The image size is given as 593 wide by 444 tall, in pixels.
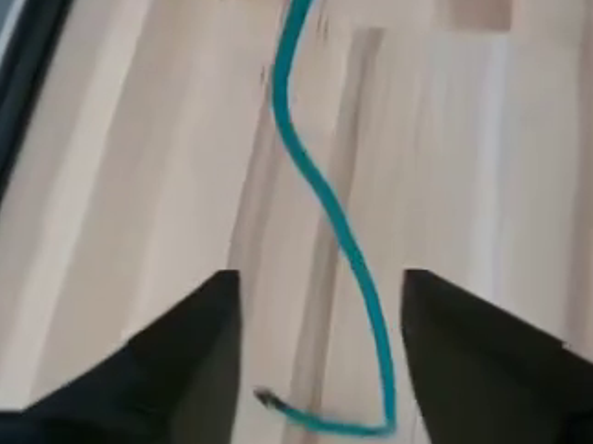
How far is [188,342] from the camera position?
0.244 feet

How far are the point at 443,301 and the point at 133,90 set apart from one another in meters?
0.299

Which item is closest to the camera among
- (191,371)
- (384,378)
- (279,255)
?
(191,371)

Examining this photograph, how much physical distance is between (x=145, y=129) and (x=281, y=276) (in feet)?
0.390

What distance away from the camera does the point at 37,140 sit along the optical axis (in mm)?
343

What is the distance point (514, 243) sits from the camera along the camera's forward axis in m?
0.302

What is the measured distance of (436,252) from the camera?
305 millimetres

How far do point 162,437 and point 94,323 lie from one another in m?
0.270

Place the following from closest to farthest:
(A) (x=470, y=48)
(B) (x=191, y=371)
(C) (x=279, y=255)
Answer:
(B) (x=191, y=371) < (C) (x=279, y=255) < (A) (x=470, y=48)

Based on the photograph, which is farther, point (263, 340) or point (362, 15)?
point (362, 15)

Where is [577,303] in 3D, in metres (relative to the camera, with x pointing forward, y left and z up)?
(0.291, -0.132, -0.038)

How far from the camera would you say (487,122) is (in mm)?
323

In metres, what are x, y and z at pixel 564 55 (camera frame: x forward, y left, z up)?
(0.331, -0.146, 0.091)

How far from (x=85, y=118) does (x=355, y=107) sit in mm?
160

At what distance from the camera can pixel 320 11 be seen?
35.3 centimetres

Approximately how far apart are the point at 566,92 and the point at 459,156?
68 mm

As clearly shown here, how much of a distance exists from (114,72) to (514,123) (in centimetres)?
23.3

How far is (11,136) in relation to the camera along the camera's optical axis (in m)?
0.339

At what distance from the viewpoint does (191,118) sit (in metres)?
0.339

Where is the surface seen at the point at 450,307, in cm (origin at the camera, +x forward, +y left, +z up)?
(8.8, -2.2, -1.2)

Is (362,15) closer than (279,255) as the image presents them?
No

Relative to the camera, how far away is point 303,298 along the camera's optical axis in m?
0.303
